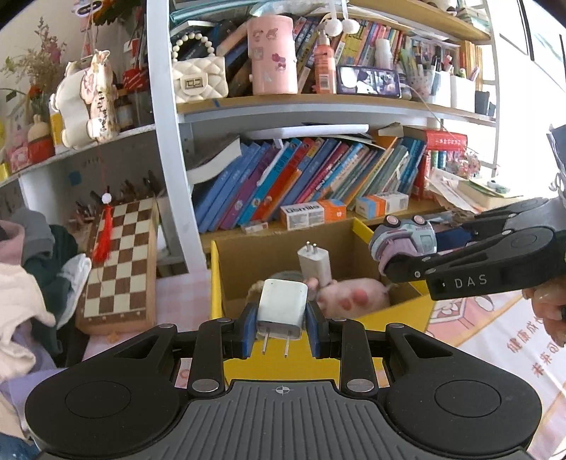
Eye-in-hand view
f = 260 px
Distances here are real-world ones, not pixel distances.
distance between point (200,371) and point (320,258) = 308 mm
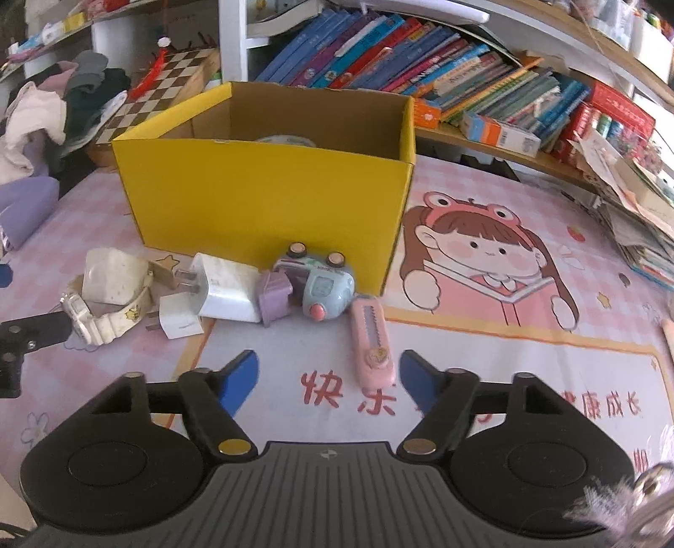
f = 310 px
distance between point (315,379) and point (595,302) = 332 mm
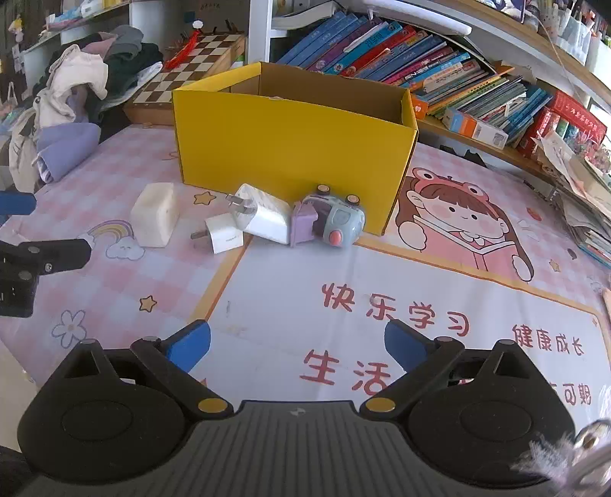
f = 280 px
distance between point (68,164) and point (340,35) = 573 mm
